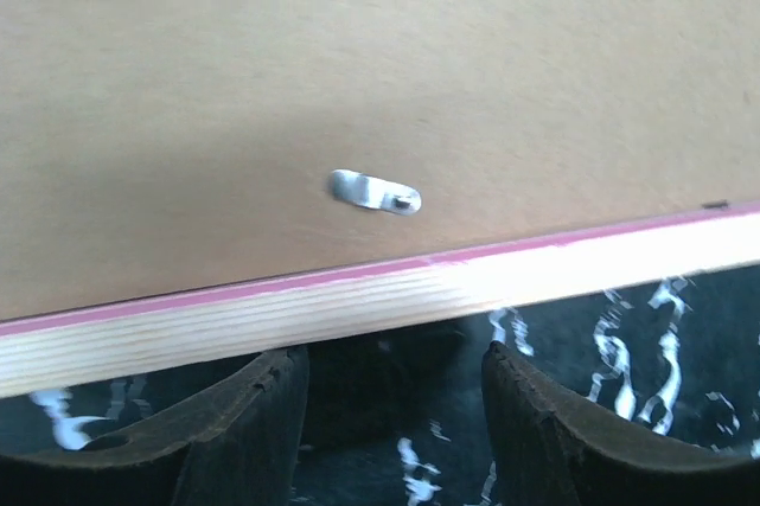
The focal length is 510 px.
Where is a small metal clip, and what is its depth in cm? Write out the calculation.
Location: (374, 190)
Endpoints: (328, 181), (420, 206)
Size in pixels = sqrt((420 - 328)^2 + (206 - 181)^2) = 95 px
Real size: about 2.6 cm
Depth = focal length * real size / size in pixels = 510 * 2.6 / 95 = 14.0 cm
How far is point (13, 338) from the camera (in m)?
0.128
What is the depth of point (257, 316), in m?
0.140
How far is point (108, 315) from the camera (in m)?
0.132
